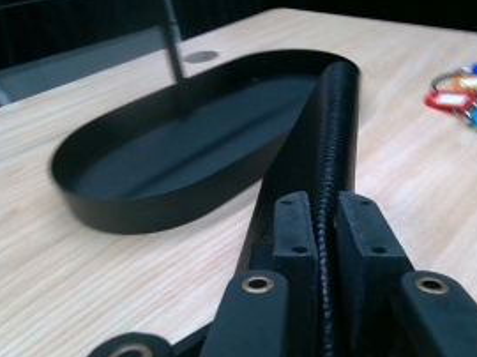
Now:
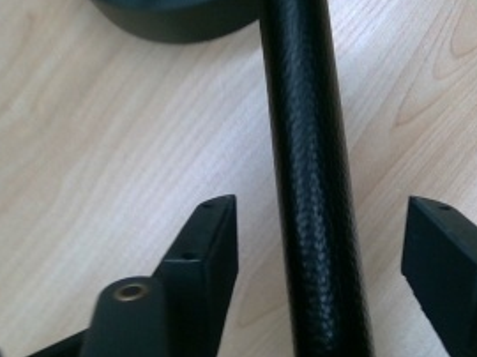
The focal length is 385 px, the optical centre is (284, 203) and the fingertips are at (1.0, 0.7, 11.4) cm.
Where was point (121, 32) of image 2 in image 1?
[78, 224]
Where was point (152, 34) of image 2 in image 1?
[106, 224]
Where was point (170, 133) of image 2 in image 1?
[83, 297]
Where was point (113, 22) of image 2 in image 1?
[75, 214]
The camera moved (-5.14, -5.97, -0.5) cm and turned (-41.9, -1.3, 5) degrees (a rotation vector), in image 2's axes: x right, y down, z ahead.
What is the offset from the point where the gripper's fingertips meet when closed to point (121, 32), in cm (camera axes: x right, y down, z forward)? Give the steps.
In image 1: (78, 224)
Lens distortion: small
Corrected for the turn = (78, 224) rotated by (41.9, 1.3, -5) degrees = (28, -78)
Parallax in y = -78 - 32 = -110 px
Pixels from centre = -78 - 203 = -281 px
Depth = (focal length * move down - pixels from centre * move ahead) / parallax = (385 * (-5.97) - (-281) * (-0.5)) / (-110) = (-2298.45 - 140.5) / (-110) = -2438.95 / (-110) = 22.2 cm
Right of the camera ≈ -9.5 cm
Down from the camera ≈ -10.0 cm
Offset = (right, down, depth) - fingertips = (-9.5, -10.0, 22.2) - (1.0, 0.7, 11.4) = (-10.5, -10.7, 10.8) cm
If I closed now, would that point be between the fingertips? no
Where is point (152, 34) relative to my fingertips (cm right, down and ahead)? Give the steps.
In image 1: (106, 224)
Lens distortion: small
Corrected for the turn = (106, 224) rotated by (41.9, 1.3, -5) degrees = (61, -82)
Parallax in y = -82 - 34 = -116 px
Pixels from centre = -82 - 203 = -285 px
Depth = (focal length * move down - pixels from centre * move ahead) / parallax = (385 * (-5.97) - (-285) * (-0.5)) / (-116) = (-2298.45 - 142.5) / (-116) = -2440.95 / (-116) = 21.0 cm
Right of the camera = (x - centre x) * depth / focal length = (152 - 284) * 21.0 / 385 = -7.2 cm
Down from the camera = (y - centre y) * depth / focal length = (34 - 203) * 21.0 / 385 = -9.2 cm
Offset = (right, down, depth) - fingertips = (-7.2, -9.2, 21.0) - (1.0, 0.7, 11.4) = (-8.2, -9.9, 9.6) cm
If I closed now, would that point be between the fingertips? no
